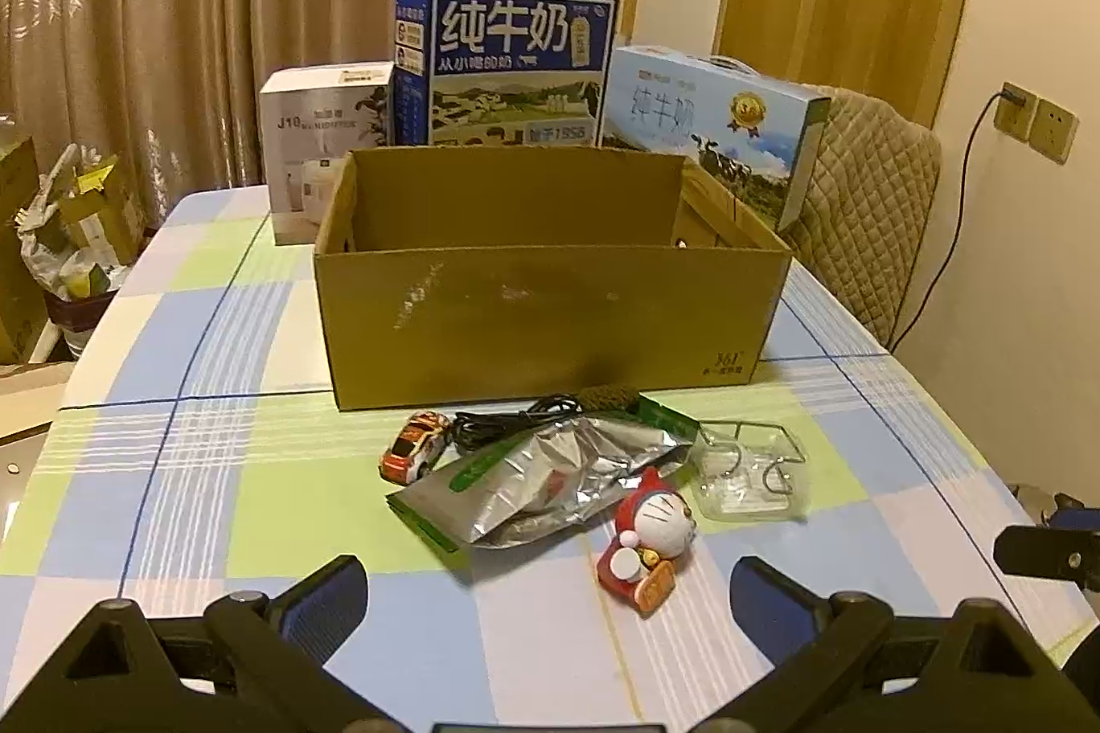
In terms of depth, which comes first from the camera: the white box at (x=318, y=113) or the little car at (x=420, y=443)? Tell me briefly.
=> Going with the little car.
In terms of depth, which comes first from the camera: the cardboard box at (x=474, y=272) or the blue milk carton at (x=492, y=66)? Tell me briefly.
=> Going with the cardboard box.
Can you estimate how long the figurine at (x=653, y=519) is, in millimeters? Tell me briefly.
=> Roughly 68 millimetres at its longest.
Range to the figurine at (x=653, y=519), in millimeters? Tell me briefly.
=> Depth: 322 millimetres.
